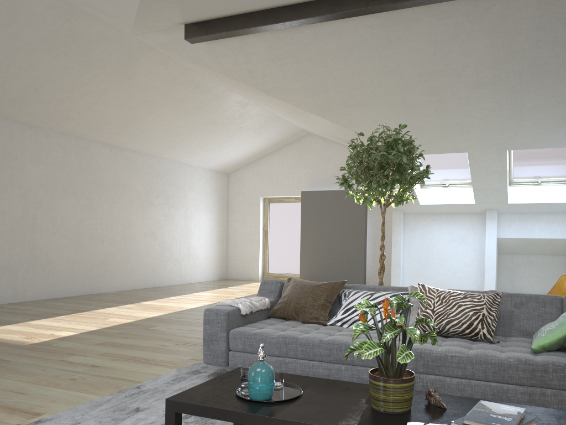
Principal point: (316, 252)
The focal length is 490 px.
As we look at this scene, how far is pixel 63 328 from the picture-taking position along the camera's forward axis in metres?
5.45

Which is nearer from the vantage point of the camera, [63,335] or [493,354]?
[493,354]

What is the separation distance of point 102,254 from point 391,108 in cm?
584

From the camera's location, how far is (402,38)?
18.9ft

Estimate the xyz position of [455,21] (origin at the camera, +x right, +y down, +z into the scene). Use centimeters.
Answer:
(152, -255, 541)

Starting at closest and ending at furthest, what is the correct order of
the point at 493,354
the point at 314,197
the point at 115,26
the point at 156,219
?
the point at 493,354 → the point at 115,26 → the point at 156,219 → the point at 314,197

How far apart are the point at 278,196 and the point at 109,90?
5.46m

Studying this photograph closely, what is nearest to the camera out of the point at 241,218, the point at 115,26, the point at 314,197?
the point at 115,26

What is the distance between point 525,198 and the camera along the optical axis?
29.7 ft

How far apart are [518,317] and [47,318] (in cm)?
552

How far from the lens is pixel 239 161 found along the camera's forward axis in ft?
40.5

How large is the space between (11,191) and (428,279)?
7580 millimetres

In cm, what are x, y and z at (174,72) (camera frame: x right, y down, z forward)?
(-221, -280, 762)

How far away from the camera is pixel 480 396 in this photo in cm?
273

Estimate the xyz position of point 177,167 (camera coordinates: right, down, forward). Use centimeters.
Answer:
(-314, -193, 1102)

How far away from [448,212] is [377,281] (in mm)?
2446

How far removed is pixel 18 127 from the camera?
7.52 metres

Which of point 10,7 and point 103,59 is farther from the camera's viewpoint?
point 103,59

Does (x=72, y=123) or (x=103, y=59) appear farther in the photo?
(x=72, y=123)

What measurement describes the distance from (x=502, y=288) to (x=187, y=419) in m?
8.94

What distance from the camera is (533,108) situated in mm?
6547

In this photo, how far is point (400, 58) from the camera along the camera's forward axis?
6077 mm

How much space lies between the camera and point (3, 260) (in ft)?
24.1
